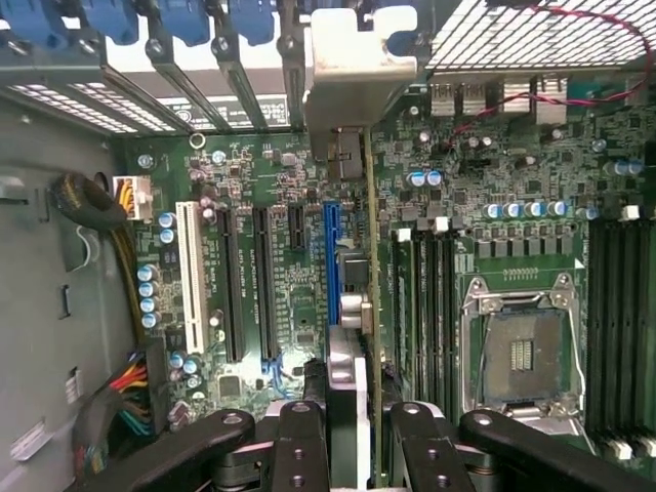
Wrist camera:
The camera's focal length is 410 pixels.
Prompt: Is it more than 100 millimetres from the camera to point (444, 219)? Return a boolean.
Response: True

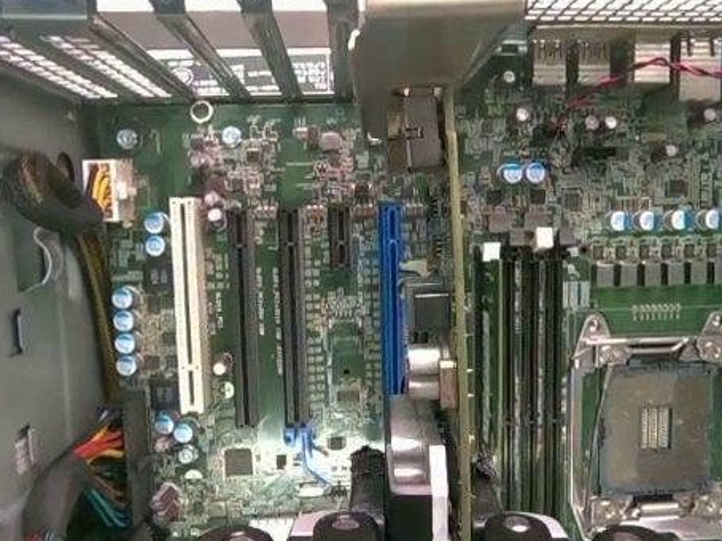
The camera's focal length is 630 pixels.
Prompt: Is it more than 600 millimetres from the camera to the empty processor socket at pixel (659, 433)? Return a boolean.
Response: False

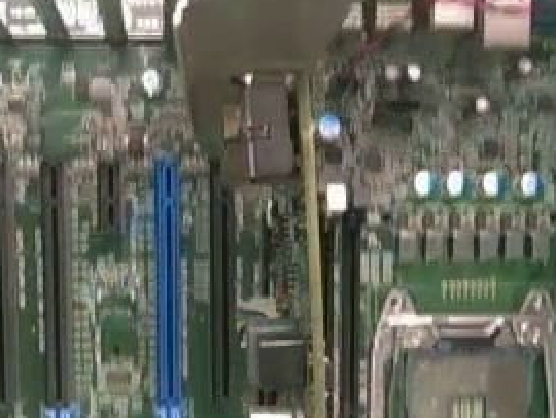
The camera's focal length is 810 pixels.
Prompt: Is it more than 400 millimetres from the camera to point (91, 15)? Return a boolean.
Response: False

